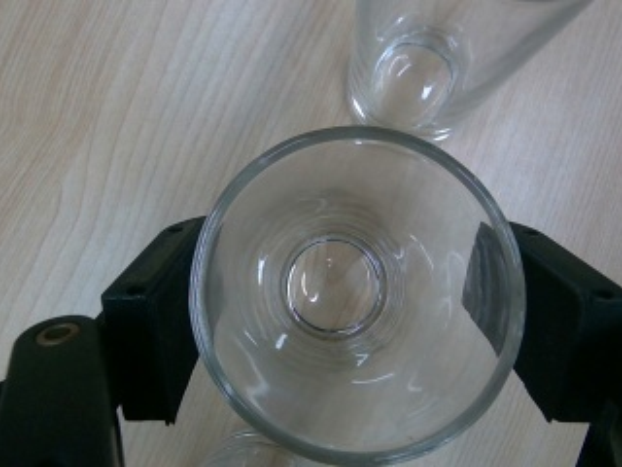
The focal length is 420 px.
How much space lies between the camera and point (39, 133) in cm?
19.5

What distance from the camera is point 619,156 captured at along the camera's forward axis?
0.190 m

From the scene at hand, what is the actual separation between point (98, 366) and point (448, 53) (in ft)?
0.633

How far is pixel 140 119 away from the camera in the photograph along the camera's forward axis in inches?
7.66

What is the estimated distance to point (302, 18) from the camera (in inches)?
7.82

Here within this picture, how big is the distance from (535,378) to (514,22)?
17.8cm

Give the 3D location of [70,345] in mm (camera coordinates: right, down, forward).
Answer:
(-38, 18, 66)

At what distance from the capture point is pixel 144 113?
0.639 feet

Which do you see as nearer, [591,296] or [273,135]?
[591,296]

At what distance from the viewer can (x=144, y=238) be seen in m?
0.189

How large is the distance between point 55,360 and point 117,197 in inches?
5.62

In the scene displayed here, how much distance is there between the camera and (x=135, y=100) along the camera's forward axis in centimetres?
19.6

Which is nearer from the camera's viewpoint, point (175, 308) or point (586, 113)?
point (175, 308)

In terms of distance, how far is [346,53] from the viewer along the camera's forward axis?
0.197 meters

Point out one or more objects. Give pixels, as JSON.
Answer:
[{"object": "clear glass", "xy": [358, 292]}]

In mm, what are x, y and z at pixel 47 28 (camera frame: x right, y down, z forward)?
(-127, -99, 200)

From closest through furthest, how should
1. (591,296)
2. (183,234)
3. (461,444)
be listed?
(591,296) → (183,234) → (461,444)

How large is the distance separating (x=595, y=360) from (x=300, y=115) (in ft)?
0.504
